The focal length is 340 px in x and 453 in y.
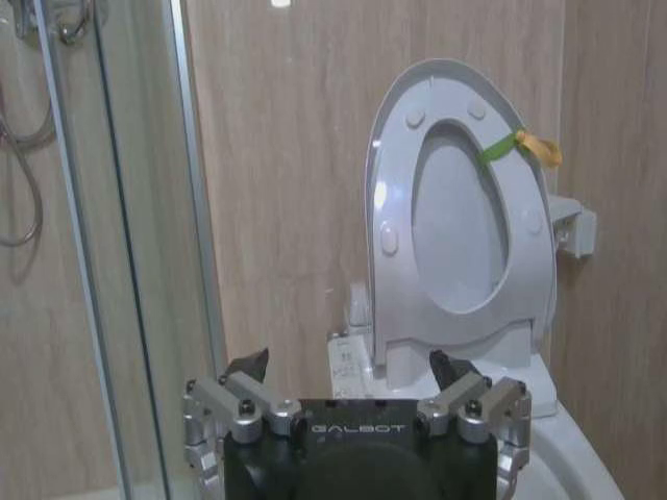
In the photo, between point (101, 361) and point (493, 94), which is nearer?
point (101, 361)

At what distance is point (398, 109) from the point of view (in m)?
0.713

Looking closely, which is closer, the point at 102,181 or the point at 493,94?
the point at 493,94

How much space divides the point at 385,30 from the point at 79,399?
1206 millimetres

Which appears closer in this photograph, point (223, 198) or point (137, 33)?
point (137, 33)

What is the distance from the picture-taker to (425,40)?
0.961m

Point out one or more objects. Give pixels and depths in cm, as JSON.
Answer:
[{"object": "raised lid", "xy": [458, 224], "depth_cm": 74.9}]

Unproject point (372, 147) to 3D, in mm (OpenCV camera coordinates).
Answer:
(79, -165, 715)

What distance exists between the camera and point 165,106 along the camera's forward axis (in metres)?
0.895

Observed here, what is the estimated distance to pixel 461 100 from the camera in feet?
2.346

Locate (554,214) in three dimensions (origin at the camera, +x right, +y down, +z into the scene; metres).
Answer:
(0.622, -0.078, 0.947)

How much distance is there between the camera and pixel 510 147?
696 mm

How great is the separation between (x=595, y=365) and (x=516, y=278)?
0.537 meters

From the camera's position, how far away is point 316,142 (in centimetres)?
98.5

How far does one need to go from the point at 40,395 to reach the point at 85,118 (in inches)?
24.61

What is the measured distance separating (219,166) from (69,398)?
0.688m

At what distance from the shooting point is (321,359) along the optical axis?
1.061m

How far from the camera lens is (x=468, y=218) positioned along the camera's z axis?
2.453 feet
